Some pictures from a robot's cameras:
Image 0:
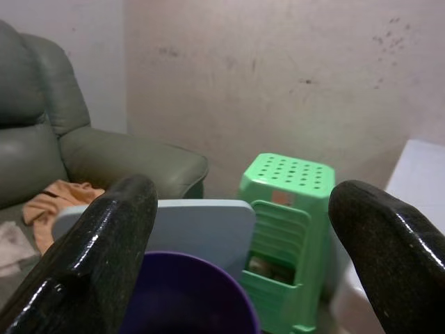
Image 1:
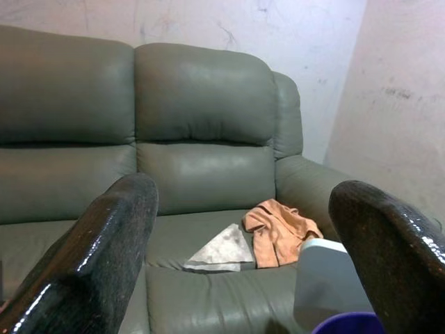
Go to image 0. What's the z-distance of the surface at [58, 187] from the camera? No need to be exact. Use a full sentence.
The surface at [58, 187] has a depth from the camera of 86cm.
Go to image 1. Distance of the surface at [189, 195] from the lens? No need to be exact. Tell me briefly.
The surface at [189, 195] sits 92cm from the camera.
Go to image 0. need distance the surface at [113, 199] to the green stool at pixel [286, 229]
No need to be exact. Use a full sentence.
The real-world distance between the surface at [113, 199] and the green stool at pixel [286, 229] is approximately 77cm.
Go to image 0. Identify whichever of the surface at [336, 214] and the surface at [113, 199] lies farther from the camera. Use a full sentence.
Of the surface at [336, 214] and the surface at [113, 199], the more remote from the camera is the surface at [336, 214].
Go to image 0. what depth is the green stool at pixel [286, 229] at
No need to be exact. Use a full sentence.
The green stool at pixel [286, 229] is at a depth of 80cm.
